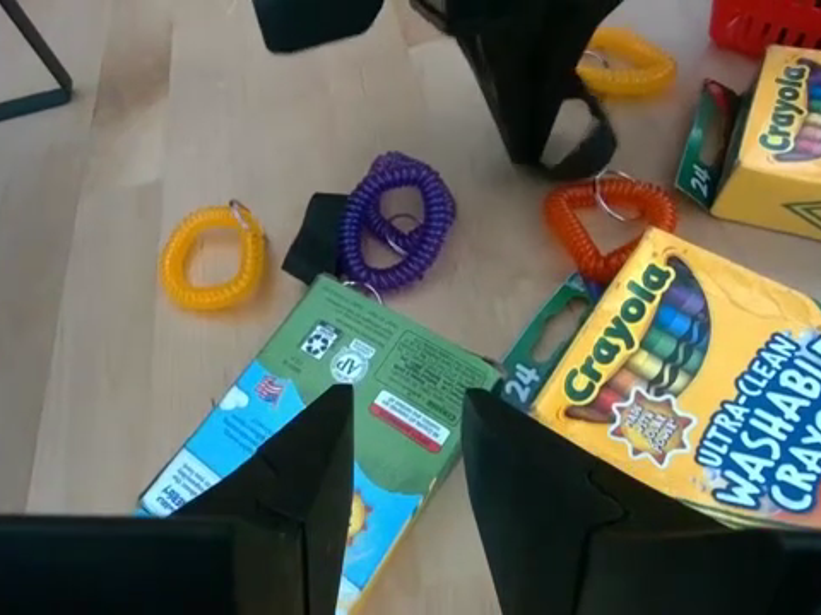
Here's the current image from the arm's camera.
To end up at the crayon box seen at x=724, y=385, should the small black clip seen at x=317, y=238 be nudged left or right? right
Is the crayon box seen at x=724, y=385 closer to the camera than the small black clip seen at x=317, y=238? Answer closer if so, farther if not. closer
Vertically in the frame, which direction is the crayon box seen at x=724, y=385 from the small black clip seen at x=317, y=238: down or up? down
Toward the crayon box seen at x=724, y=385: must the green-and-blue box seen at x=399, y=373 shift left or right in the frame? right
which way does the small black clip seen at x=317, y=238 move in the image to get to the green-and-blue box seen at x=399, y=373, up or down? down
